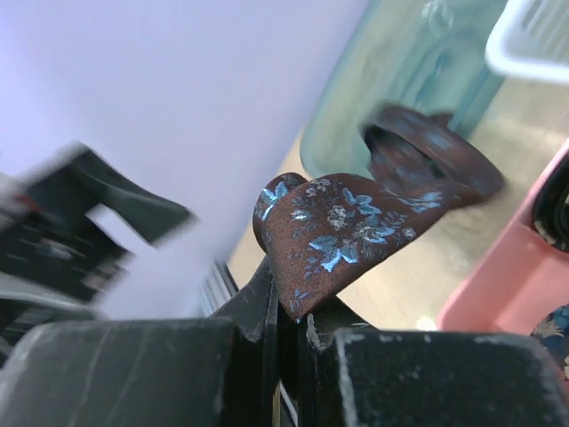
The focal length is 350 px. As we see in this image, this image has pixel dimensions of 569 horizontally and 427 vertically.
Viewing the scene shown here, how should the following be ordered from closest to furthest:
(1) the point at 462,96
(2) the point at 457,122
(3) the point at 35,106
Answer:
1. (2) the point at 457,122
2. (1) the point at 462,96
3. (3) the point at 35,106

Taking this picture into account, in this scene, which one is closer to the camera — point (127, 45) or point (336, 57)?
point (127, 45)

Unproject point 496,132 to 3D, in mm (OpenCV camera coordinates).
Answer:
(231, -97, 391)

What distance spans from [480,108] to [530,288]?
196 millimetres

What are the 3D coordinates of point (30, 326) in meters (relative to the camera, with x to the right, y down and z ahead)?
(-0.155, 0.064, 0.206)

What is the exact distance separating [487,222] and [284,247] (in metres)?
0.341

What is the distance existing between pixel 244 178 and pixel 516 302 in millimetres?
543

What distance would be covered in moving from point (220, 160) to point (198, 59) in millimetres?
188

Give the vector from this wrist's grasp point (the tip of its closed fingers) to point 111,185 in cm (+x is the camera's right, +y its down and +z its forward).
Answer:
(-13.8, -4.4, 11.9)

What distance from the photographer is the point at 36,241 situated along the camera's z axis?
257mm

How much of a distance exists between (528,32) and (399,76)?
0.769ft

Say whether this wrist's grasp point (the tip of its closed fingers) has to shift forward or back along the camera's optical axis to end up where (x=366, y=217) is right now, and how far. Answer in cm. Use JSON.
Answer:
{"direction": "back", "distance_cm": 4.4}

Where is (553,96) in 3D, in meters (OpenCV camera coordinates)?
(0.269, -0.126, 0.355)

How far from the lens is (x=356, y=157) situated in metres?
0.555

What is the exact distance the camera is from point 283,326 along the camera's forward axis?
85 mm

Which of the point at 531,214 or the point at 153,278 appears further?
the point at 153,278

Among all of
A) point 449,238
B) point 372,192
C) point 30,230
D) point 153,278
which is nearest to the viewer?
point 372,192

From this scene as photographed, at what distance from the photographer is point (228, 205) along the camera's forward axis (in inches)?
29.70

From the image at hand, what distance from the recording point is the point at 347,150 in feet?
1.906

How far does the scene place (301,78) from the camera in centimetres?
68.8

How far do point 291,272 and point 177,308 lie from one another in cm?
80.6

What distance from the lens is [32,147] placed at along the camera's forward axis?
0.556 meters

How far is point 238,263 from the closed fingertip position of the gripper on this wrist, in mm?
612

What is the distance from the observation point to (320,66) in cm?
69.2

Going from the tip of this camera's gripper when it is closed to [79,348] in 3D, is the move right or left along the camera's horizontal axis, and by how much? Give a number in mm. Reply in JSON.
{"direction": "left", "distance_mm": 18}

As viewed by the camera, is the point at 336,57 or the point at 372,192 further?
the point at 336,57

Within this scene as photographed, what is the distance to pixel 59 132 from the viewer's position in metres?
0.562
